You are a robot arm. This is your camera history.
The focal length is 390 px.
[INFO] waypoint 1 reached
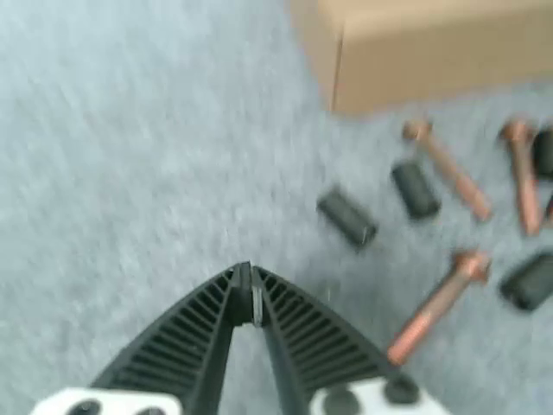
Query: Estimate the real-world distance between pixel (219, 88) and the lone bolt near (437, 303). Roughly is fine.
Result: ~8 inches
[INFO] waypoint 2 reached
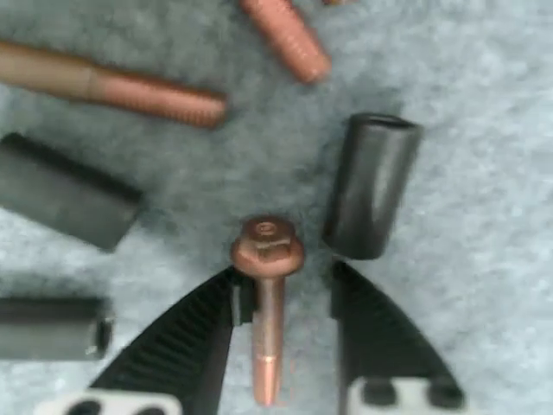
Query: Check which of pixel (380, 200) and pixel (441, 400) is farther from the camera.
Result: Pixel (380, 200)
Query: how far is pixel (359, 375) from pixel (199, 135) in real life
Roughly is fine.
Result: ~3 inches
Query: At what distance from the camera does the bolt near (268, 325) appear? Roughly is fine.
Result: ~5 inches
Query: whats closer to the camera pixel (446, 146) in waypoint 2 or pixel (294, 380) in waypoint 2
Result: Pixel (446, 146) in waypoint 2
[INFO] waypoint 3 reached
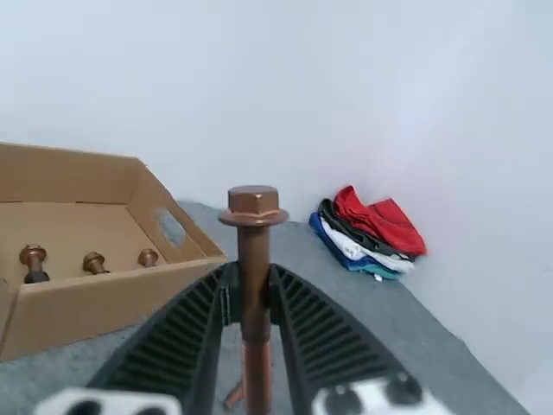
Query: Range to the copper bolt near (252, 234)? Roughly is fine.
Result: ~5 inches
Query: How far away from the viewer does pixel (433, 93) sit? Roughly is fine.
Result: ~29 inches
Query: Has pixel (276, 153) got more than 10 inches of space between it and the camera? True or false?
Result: True
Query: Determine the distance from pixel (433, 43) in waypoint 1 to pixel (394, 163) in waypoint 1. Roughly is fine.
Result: ~3 inches
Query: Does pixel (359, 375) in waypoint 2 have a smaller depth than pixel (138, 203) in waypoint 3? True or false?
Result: True
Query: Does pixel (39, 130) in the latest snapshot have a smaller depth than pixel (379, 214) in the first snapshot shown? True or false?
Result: False
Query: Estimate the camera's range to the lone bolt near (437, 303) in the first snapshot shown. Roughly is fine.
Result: ~8 inches
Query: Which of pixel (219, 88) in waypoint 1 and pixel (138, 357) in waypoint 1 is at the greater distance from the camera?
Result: Pixel (219, 88) in waypoint 1
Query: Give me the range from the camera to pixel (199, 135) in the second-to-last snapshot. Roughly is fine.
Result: ~4 inches
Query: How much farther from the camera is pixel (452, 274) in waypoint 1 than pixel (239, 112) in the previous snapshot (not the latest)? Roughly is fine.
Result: 4 inches
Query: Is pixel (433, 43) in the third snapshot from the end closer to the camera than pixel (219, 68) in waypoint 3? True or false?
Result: True
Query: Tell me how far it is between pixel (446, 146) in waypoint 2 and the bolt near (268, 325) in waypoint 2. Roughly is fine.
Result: ~3 inches
